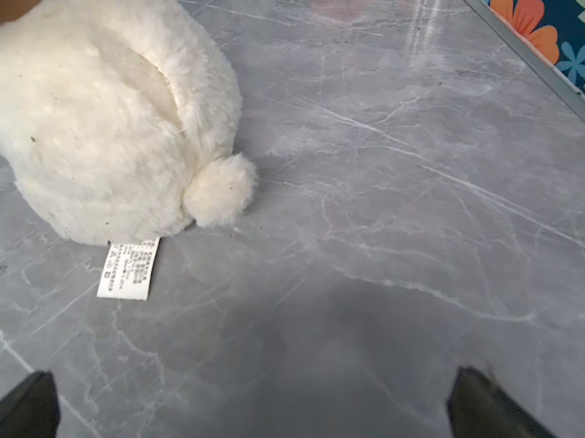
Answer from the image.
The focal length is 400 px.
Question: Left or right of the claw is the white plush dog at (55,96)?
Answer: Left

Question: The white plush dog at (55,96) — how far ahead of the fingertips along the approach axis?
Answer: 7.5cm

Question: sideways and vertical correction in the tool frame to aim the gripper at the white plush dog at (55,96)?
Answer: Left: 6.6cm, up: 4.5cm

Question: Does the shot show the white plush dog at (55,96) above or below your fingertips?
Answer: Above

